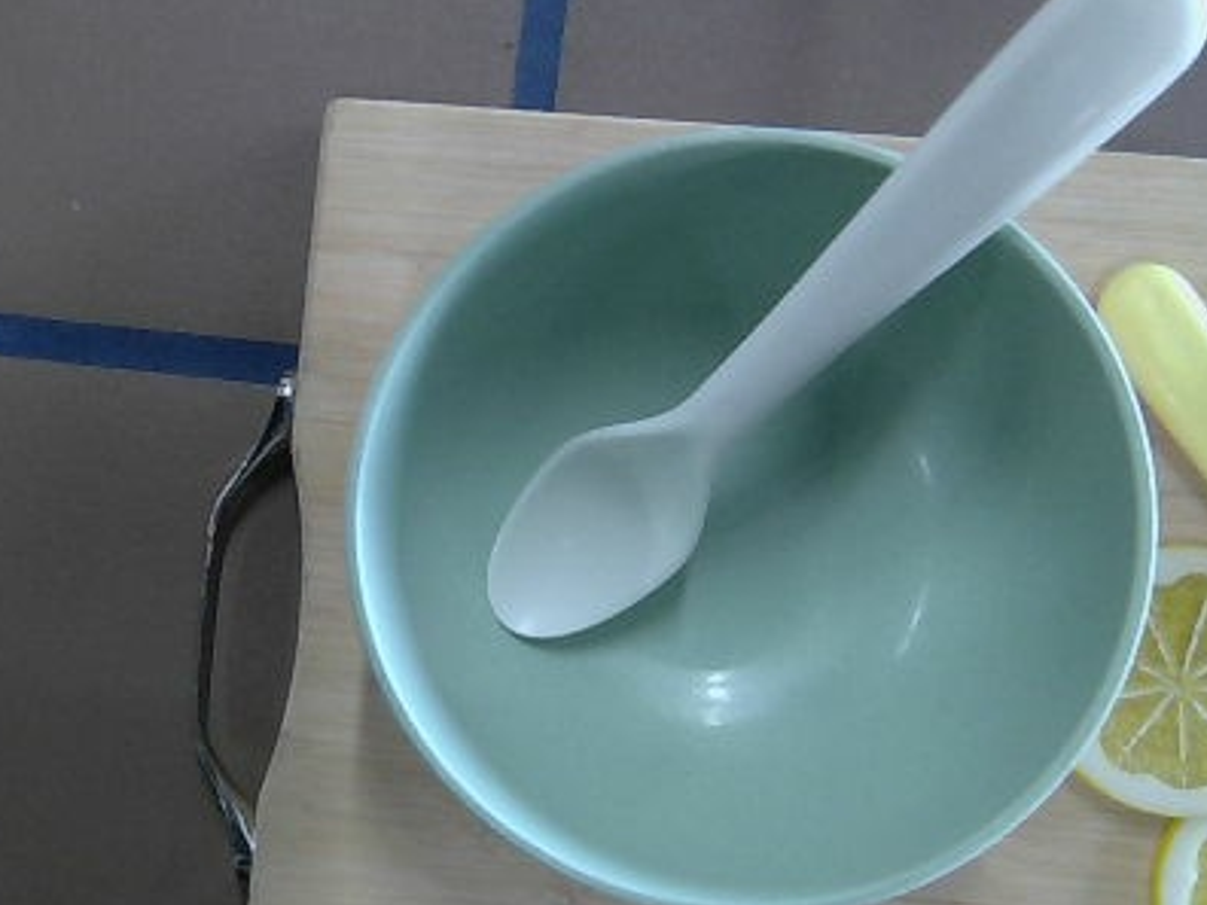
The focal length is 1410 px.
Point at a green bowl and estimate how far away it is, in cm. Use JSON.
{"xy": [885, 659], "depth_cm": 27.9}
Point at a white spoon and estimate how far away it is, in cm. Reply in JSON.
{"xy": [608, 522], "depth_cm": 28.1}
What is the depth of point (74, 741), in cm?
33.9
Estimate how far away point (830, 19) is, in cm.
32.7
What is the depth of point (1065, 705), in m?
0.241
